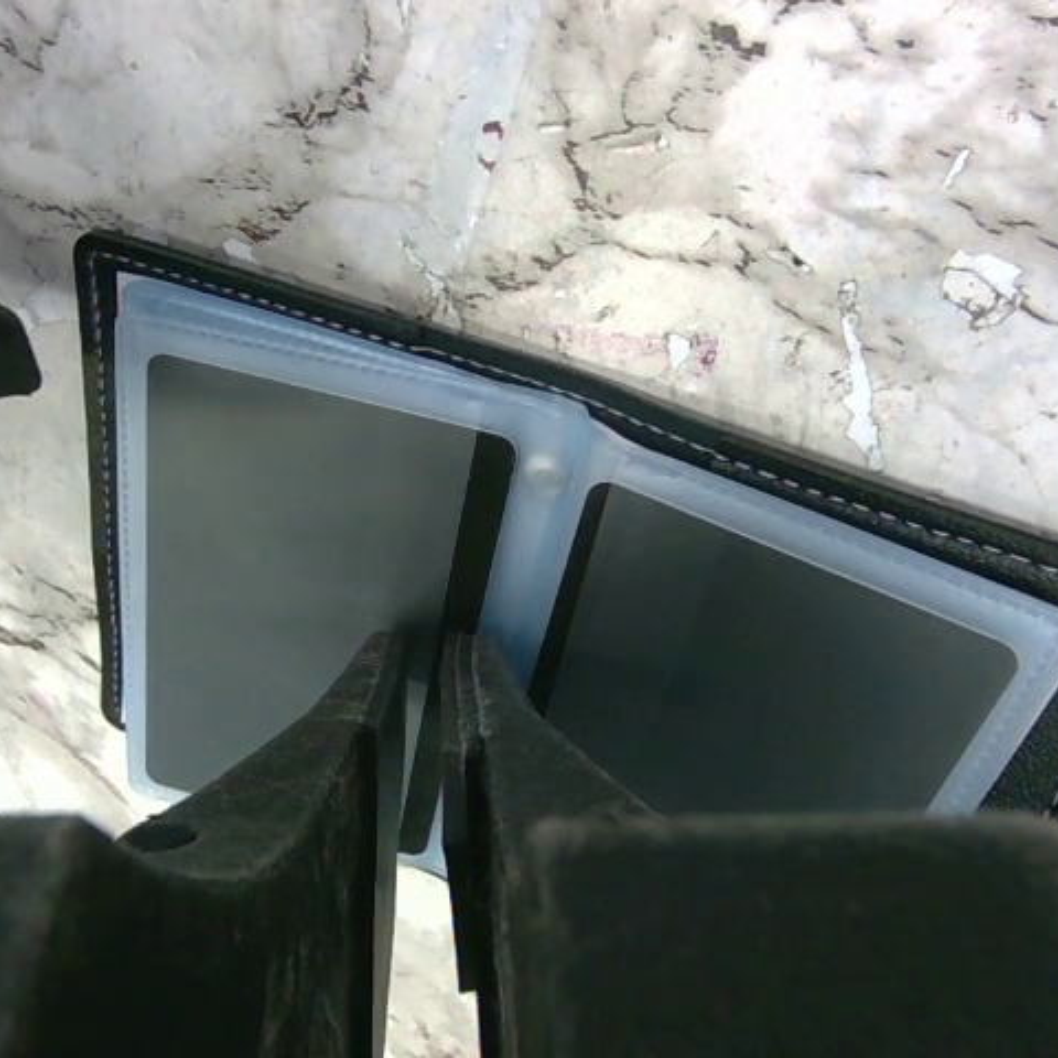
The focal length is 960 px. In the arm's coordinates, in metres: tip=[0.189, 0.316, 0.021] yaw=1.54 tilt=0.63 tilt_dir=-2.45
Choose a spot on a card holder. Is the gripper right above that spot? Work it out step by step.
Card holder: at (807, 644)
Where the gripper would land: (458, 624)
Gap right in the image ~ 0.055 m
Gap up in the image ~ 0.017 m, ignoring height (the point only appears below the landing spot because of the viewpoint)
Image right, in the arm's axes = (cos(yaw), sin(yaw)) = (cos(1.54), sin(1.54)) = (0.031, 1.000)
Image up, in the arm's axes = (-sin(yaw), cos(yaw)) = (-1.000, 0.031)
Move = gap right * image right + gap up * image up = 0.055 * (0.031, 1.000) + 0.017 * (-1.000, 0.031) = (-0.015, 0.056) m
Goal = tip + move = (0.189, 0.316) + (-0.015, 0.056) = (0.174, 0.372) m
Length of the move = sqrt((-0.015)**2 + 0.056**2) = 0.058 m
Lined up (within 0.02 m)? 0.058 >= 0.02, so no
